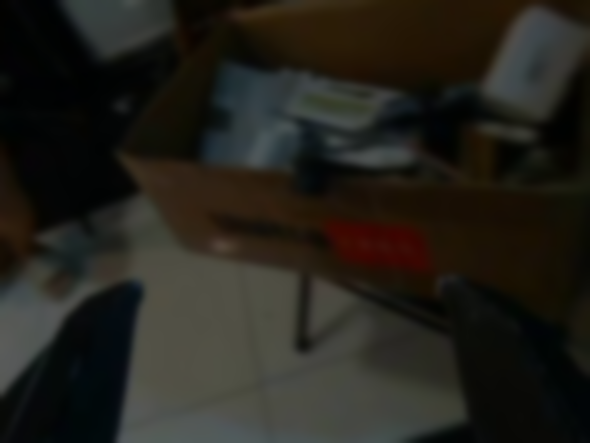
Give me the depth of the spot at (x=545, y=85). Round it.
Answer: 53 centimeters
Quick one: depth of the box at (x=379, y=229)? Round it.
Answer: 44 centimeters
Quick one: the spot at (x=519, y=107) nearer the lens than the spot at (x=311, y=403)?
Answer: yes
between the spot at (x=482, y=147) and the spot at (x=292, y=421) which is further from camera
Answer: the spot at (x=292, y=421)
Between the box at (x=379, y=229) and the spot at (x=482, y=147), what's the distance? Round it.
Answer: 15 centimeters
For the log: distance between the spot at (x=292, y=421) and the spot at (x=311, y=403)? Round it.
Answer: 4 centimeters
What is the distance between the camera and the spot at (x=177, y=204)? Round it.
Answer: 57 centimeters
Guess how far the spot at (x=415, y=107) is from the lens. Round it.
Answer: 56 centimeters
